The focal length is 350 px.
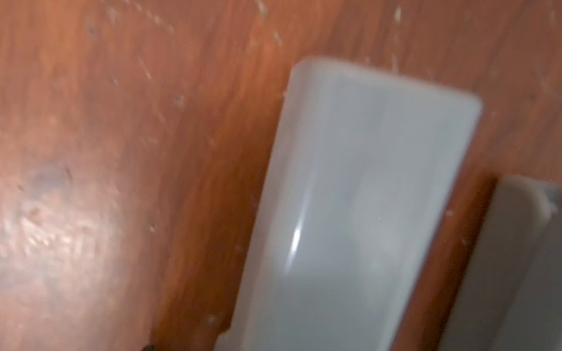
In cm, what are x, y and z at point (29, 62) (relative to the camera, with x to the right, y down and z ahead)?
(-5.6, -2.3, 7.1)

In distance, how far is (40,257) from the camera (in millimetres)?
82

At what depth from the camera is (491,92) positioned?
0.10 metres

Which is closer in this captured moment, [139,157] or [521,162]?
[139,157]

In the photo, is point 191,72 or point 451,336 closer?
point 191,72

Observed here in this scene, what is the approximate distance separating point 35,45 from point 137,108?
2.4 centimetres

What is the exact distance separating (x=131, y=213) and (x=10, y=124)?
0.107 feet

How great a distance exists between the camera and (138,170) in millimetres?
82

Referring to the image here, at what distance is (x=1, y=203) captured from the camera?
7.7 centimetres

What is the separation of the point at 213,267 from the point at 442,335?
0.239 feet

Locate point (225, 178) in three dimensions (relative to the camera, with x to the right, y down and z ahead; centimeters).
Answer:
(-1.4, 0.1, 8.7)

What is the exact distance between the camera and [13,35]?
7.0 cm

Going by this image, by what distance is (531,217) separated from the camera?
3.52 inches

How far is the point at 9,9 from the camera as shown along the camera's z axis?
0.07 metres

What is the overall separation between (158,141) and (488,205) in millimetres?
94

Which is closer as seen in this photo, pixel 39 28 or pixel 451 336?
pixel 39 28

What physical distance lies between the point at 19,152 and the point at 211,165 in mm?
44

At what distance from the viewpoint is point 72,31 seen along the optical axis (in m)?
0.07

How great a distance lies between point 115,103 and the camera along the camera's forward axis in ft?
0.25

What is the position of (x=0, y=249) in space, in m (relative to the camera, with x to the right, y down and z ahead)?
(-0.069, 0.017, 0.079)

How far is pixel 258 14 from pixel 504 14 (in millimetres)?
63
